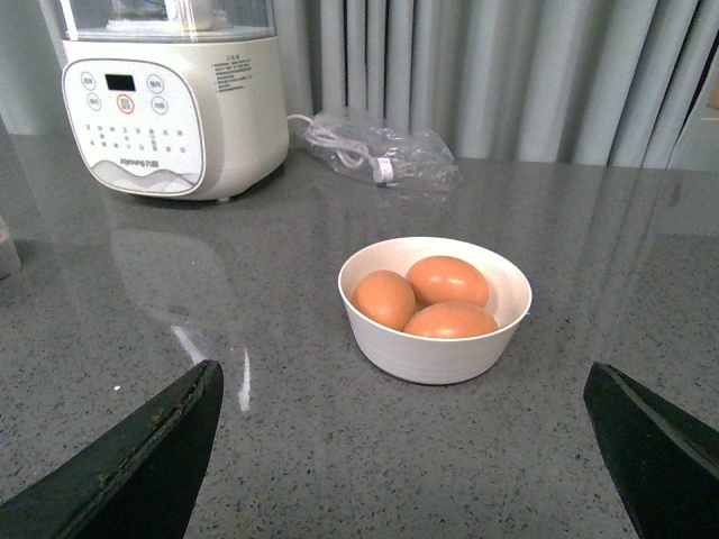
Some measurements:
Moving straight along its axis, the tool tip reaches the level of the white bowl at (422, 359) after 10.9 cm.
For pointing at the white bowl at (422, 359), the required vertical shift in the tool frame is down.
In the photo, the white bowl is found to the right of the gripper.
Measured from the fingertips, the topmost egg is 19.9 cm away.
